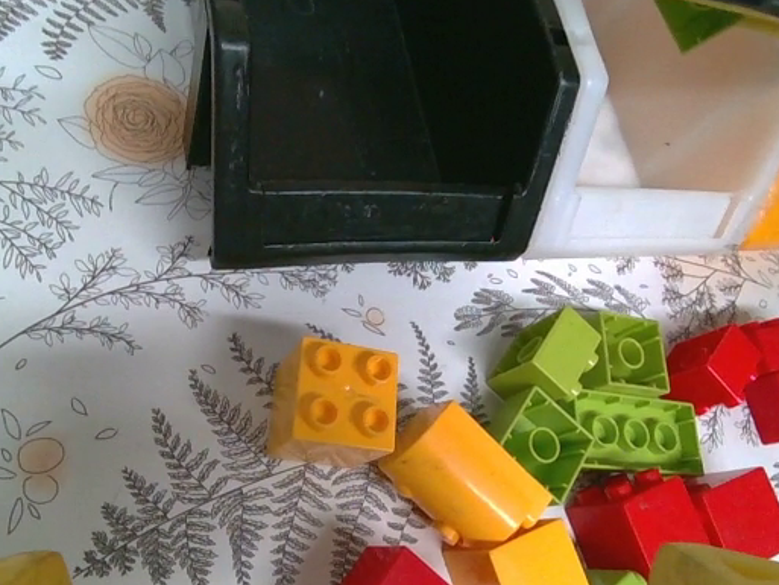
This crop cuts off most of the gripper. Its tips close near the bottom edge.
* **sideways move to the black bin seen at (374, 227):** Right: 0.7 centimeters
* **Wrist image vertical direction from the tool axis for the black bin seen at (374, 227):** Up
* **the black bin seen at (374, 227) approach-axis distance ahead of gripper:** 13.2 centimeters
